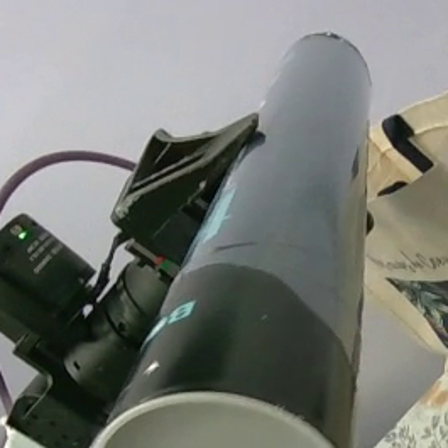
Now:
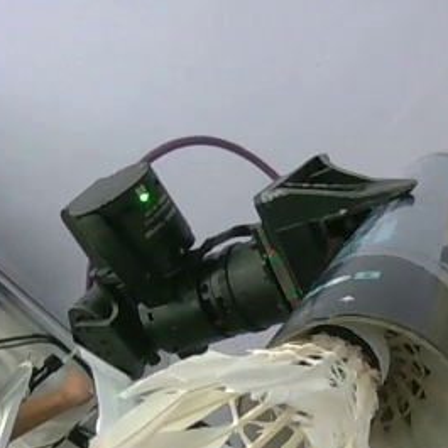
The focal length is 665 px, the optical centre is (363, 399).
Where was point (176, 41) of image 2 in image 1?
[22, 132]
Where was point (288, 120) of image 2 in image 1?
hidden
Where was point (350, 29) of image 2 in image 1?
[192, 107]
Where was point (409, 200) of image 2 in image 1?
moved
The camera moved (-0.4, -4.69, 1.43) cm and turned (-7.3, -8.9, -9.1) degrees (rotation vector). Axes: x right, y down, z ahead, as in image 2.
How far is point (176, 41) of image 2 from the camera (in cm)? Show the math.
Match in image 1: (22, 132)
Lens distortion: too large to triangulate
Estimated depth ≈ 67.9 cm
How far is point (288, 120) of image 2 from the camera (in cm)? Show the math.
Match in image 1: hidden, so can't triangulate
Estimated depth ≈ 71.3 cm
